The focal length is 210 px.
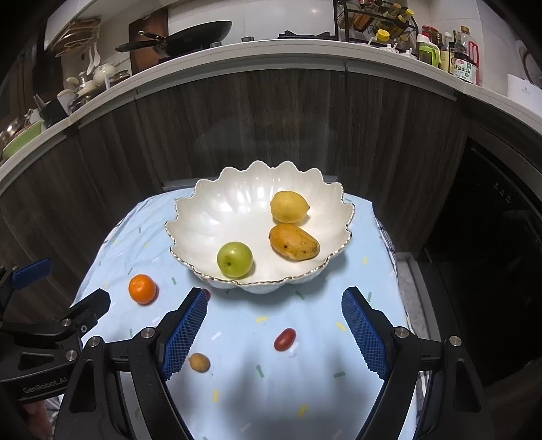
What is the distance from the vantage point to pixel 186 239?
0.306 m

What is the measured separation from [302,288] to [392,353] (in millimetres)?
213

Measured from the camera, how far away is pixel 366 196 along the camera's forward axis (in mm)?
616

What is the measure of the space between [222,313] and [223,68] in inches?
20.85

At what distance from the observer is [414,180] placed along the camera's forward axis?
0.545 meters

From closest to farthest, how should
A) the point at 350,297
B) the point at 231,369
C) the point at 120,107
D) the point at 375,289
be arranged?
1. the point at 350,297
2. the point at 231,369
3. the point at 375,289
4. the point at 120,107

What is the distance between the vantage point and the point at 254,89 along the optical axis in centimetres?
42.6

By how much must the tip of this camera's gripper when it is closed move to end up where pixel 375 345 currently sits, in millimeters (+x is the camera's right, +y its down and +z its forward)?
(41, 10, -60)

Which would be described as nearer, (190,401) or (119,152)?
(190,401)

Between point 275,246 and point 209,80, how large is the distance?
1.477 ft

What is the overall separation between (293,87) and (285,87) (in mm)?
20

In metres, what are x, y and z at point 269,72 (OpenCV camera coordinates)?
(-0.010, -0.384, 0.393)

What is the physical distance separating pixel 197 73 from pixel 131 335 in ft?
1.898

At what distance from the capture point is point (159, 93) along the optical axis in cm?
42.2

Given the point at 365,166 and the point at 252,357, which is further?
the point at 365,166

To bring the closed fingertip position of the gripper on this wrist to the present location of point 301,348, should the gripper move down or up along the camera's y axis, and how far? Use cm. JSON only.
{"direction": "down", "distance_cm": 9.6}

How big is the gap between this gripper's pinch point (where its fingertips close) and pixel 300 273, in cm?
15.3

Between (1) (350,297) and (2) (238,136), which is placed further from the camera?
(2) (238,136)

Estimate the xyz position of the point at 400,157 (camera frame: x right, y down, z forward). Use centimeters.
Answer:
(37.2, -22.1, 50.4)

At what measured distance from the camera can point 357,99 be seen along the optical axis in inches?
16.27

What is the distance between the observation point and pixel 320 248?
30.5 cm

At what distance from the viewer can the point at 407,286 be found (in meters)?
0.757

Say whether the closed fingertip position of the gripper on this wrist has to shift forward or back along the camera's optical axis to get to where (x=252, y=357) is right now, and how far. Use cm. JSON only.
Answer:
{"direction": "forward", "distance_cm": 8.0}

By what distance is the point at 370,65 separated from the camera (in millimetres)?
342

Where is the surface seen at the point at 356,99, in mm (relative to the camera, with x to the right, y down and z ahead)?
(205, -333, 415)

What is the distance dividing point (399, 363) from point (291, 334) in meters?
0.180

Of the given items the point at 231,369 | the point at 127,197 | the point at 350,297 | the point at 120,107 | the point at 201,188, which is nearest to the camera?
the point at 350,297
